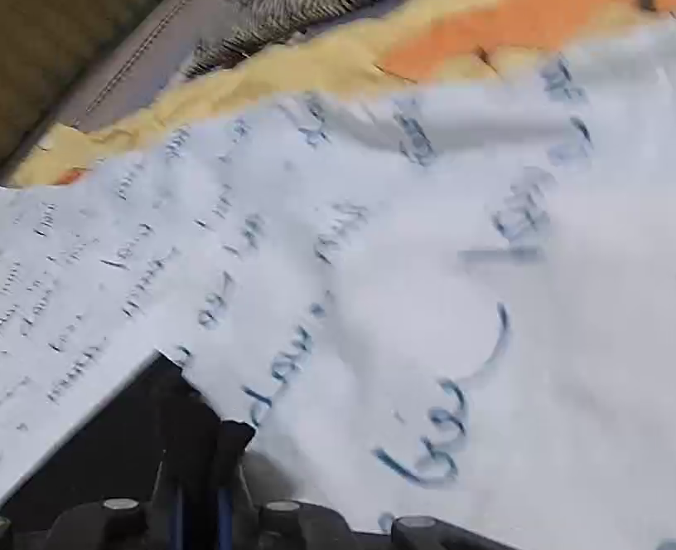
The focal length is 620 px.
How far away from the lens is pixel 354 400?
0.581ft

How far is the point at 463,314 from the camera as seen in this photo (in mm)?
173

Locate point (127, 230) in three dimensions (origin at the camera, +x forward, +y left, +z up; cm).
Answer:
(36.5, 12.8, 2.9)

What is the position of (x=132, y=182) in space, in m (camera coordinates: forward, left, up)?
(0.411, 0.140, 0.066)

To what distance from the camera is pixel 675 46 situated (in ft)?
0.588

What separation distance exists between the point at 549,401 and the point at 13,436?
25.5 centimetres

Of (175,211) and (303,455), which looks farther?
(175,211)

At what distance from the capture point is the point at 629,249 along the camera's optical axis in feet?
0.516

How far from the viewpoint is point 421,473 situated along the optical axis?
0.154 metres

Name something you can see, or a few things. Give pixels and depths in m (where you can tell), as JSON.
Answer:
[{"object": "sheet", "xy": [509, 296], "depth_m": 0.170}, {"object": "pants", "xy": [127, 438]}]

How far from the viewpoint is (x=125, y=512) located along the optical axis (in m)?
0.089

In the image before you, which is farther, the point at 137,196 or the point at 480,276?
the point at 137,196

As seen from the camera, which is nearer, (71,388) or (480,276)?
(480,276)

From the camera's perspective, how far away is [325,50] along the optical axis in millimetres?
387

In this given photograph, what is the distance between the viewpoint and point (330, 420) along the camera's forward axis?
17.9 centimetres

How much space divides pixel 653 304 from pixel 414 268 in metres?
0.076

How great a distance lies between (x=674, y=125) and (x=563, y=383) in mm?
90

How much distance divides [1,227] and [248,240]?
45.3 cm
